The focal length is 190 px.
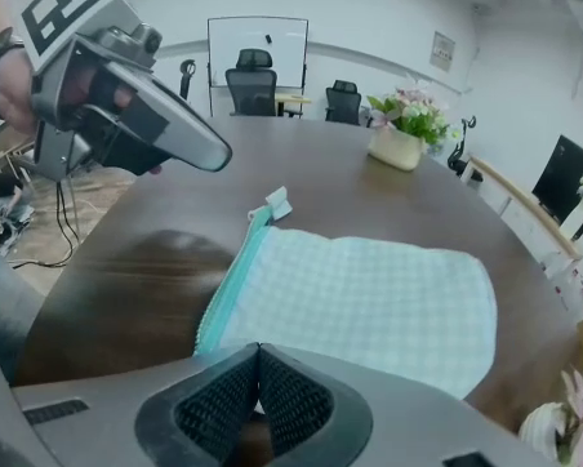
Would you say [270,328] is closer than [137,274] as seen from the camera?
Yes

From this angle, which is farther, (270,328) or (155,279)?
(155,279)

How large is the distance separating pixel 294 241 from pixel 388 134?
1.363 feet

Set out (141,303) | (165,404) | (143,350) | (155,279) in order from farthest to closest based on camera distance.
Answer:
(155,279)
(141,303)
(143,350)
(165,404)

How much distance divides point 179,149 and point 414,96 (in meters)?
0.466

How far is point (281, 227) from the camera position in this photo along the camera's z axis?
0.723ft

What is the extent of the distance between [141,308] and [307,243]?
0.526 ft

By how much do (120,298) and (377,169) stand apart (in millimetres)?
486

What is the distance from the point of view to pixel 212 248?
7.23 inches

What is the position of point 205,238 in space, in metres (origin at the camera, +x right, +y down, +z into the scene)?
(-0.091, 0.004, 0.193)

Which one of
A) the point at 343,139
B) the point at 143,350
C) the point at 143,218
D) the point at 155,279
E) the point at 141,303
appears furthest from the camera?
the point at 343,139

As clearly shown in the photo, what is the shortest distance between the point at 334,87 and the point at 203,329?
349.5 cm

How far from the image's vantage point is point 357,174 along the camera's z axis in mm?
371

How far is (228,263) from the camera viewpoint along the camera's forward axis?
172 millimetres

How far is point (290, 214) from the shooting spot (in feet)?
0.792

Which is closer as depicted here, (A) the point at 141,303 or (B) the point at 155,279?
(A) the point at 141,303

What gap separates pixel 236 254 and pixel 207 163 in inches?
3.50

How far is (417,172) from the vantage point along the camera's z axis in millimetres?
461

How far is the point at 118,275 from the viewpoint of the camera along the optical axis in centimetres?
13.9

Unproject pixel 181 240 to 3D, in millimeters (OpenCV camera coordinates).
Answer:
(-116, 6, 185)

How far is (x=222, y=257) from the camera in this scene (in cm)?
17.7

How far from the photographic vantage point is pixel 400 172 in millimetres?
432

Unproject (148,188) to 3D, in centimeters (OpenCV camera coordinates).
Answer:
(-22.3, -7.6, 25.7)
